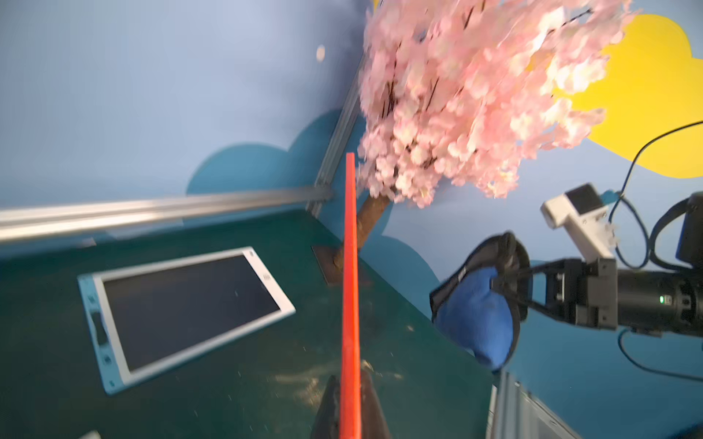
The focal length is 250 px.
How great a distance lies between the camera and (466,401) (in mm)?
507

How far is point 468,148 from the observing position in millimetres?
393

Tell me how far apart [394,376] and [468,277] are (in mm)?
255

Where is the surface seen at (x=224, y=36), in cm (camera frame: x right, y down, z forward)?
(-18.5, -28.3, 36.8)

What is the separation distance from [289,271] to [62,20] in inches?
17.61

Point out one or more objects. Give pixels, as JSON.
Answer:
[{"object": "red tablet", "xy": [350, 266]}]

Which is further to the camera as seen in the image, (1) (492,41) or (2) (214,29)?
(2) (214,29)

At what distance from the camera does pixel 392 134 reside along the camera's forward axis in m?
0.457

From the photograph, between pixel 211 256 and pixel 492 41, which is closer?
pixel 492 41

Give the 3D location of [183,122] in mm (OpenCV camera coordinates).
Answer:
(-267, -175, 399)

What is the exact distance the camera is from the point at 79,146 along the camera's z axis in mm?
328

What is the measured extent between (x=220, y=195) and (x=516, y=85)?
546 millimetres

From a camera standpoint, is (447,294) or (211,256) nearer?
(447,294)

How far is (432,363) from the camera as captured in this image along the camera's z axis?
54.0cm

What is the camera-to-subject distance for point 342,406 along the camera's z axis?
7.1 cm

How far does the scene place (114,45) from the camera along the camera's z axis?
29.6cm

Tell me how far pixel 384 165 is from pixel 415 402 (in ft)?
1.367

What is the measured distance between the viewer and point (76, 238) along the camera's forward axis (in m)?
0.394
